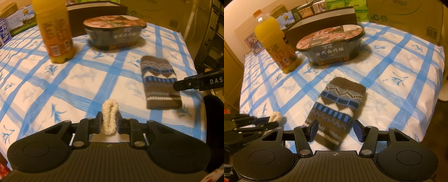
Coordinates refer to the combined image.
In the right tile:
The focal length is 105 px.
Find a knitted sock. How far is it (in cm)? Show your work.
Pixel: (337, 110)
Edges: (318, 143), (350, 80)
Apparent size = √((350 - 318)² + (143 - 80)²) = 71 px
Actual size ≈ 14.6 cm
Distance = focal length · actual size / apparent size = 105 · 14.6 / 71 = 21.6 cm
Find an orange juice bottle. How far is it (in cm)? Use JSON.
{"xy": [275, 46], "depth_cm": 27.4}
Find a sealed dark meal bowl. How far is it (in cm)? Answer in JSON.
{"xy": [331, 45], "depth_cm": 24.8}
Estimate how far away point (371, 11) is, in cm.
40.4
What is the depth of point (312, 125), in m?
0.11
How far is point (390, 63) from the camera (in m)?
0.26
